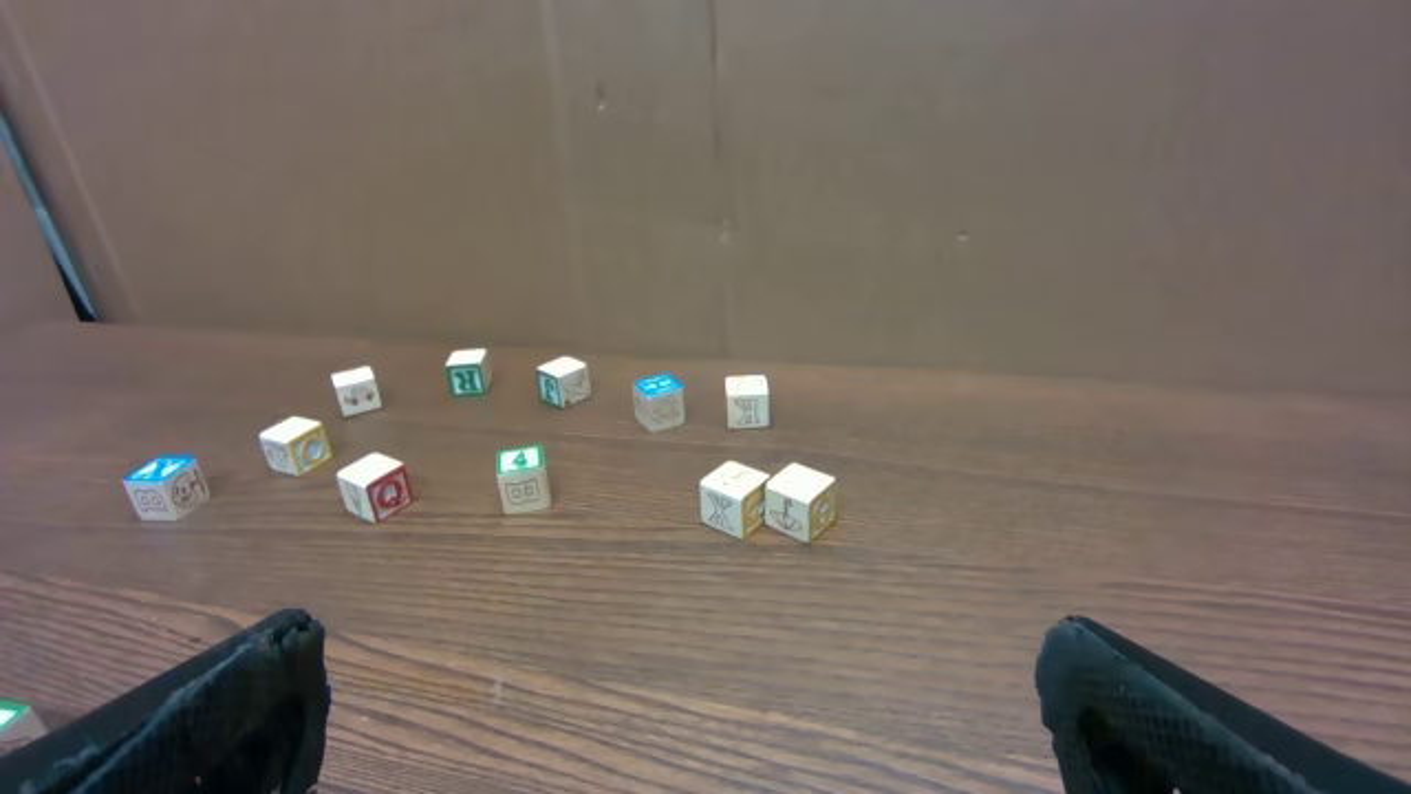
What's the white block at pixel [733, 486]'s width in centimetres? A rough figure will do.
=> 4 cm
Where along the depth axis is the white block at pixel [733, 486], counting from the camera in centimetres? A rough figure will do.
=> 41 cm
